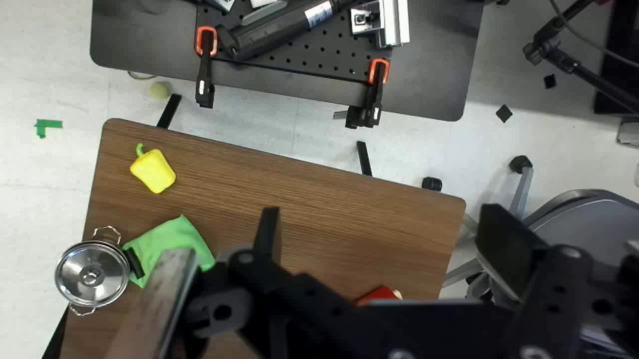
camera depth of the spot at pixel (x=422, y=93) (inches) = 25
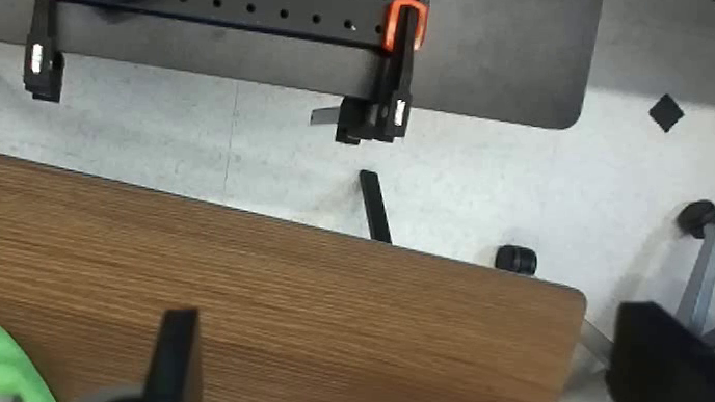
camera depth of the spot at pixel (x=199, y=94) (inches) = 50
